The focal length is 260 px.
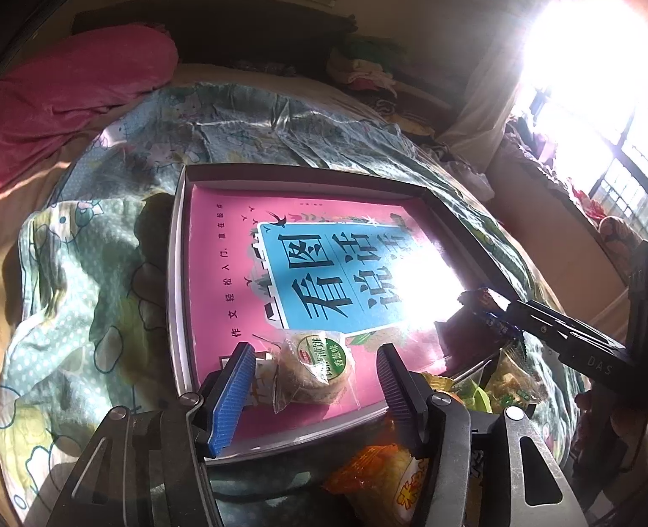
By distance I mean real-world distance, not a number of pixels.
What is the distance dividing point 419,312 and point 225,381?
0.165m

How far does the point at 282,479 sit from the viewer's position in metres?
0.084

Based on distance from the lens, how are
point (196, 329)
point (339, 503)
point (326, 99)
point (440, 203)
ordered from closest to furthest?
point (339, 503), point (196, 329), point (440, 203), point (326, 99)

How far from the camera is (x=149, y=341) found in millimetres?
116

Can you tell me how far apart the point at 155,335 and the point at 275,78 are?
144.0 cm

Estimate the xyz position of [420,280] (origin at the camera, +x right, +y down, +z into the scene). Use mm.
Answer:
(88, 15, 228)

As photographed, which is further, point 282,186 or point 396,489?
point 282,186

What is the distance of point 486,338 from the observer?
0.621 feet

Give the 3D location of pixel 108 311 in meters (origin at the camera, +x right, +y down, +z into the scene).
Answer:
(-0.141, 0.029, 0.126)

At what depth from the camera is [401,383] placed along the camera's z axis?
0.267 feet

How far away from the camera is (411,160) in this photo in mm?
547

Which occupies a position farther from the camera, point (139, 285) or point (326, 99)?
point (326, 99)

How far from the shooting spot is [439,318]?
0.202m

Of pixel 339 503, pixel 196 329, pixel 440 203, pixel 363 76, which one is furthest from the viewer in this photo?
pixel 363 76

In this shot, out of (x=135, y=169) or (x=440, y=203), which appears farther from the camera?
(x=440, y=203)

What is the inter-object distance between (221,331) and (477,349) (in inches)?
7.79

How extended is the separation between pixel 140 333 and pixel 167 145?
0.267 metres

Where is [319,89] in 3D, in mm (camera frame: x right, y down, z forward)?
(-15, -864, 1088)

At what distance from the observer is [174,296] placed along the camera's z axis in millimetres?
123

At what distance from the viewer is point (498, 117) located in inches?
49.27

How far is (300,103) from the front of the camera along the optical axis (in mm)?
481

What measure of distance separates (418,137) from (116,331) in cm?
180.3

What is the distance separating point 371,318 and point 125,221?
7.98 inches
